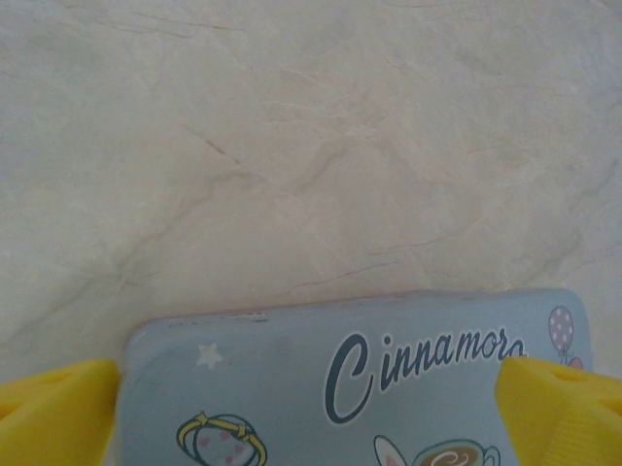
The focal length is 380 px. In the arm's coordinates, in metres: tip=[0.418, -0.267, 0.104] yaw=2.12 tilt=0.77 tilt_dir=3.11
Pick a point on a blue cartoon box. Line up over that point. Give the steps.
Blue cartoon box: pixel (376, 381)
Where the gripper would land: (301, 375)
Gap right in the image ≈ 0.023 m
Gap up in the image ≈ -0.004 m
Image right, in the arm's axes = (cos(yaw), sin(yaw)) = (cos(2.12), sin(2.12)) = (-0.522, 0.853)
Image up, in the arm's axes = (-sin(yaw), cos(yaw)) = (-0.853, -0.522)
Move = gap right · image right + gap up · image up = 0.023 · (-0.522, 0.853) + (-0.004) · (-0.853, -0.522) = (-0.009, 0.022) m
Goal = tip + move = (0.418, -0.267) + (-0.009, 0.022) = (0.409, -0.245) m
Length of the move = √((-0.009)² + 0.022²) = 0.024 m
Lined up to begin with (within 0.02 m)? 0.024 ≥ 0.02, so no
